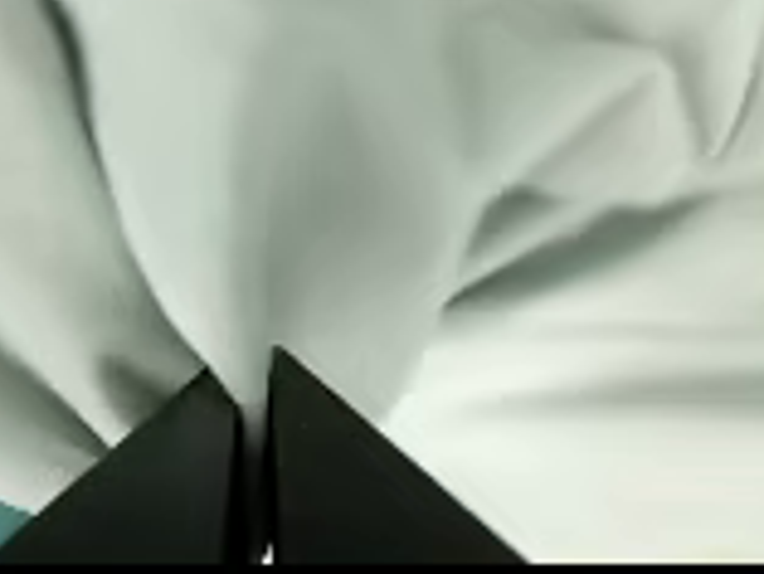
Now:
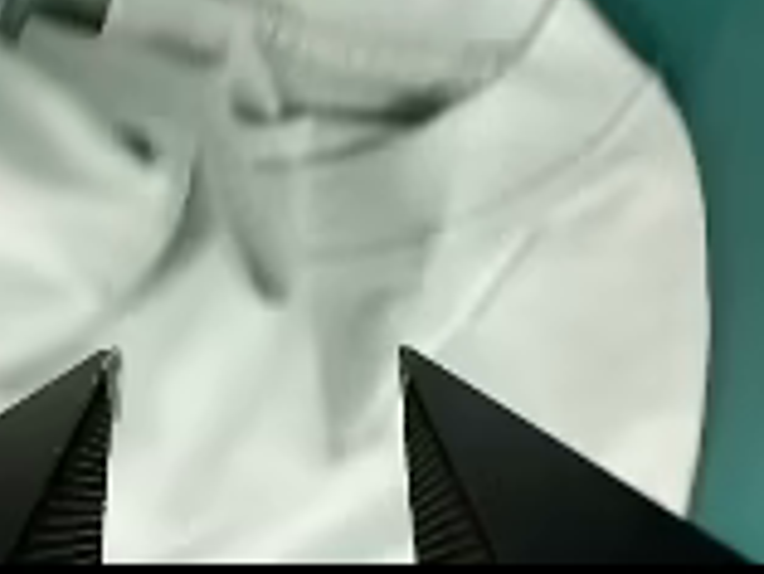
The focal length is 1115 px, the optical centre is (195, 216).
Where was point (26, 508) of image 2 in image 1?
on the gripper
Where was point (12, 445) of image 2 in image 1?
on the gripper
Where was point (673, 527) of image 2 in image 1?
on the gripper
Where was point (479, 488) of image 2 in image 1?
on the gripper
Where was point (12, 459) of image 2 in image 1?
on the gripper
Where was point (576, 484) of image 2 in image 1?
on the gripper
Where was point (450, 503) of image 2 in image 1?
on the gripper
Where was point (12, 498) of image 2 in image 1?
on the gripper
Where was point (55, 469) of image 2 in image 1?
on the gripper
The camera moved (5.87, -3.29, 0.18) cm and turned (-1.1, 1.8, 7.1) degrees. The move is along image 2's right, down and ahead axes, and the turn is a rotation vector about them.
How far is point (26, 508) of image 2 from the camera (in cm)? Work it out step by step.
Match in image 1: it moves with the camera, so can't triangulate
Depth by eye ≈ 11.9 cm
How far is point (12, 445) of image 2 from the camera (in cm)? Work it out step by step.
Match in image 1: it moves with the camera, so can't triangulate
Depth by eye ≈ 13.1 cm
